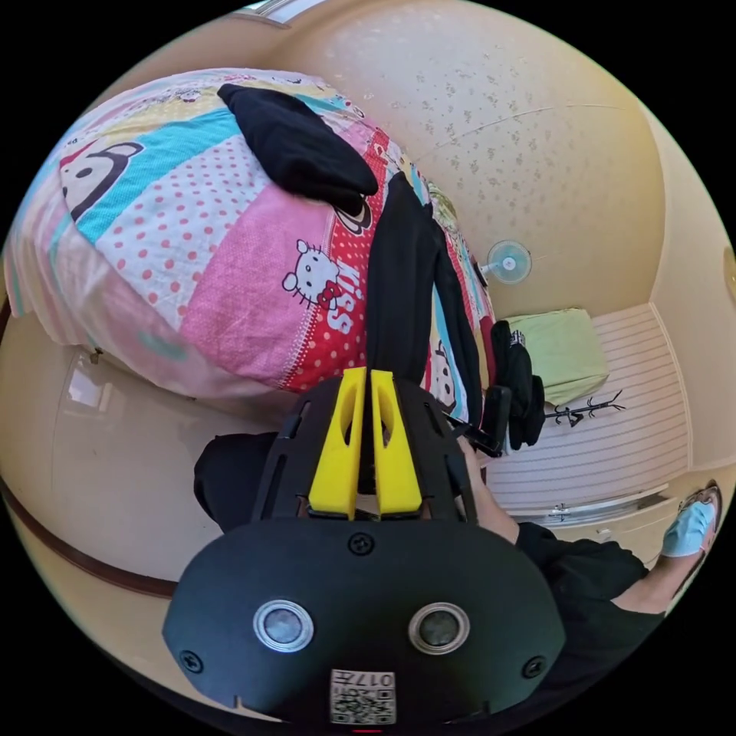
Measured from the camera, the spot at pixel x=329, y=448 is 0.078 meters away.
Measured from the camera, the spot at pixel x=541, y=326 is 2.074 meters away.
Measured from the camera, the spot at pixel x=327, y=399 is 0.100 meters away.
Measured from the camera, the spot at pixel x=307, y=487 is 0.064 meters away.
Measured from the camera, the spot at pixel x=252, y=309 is 0.191 meters away.
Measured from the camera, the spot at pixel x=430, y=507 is 0.060 meters away.
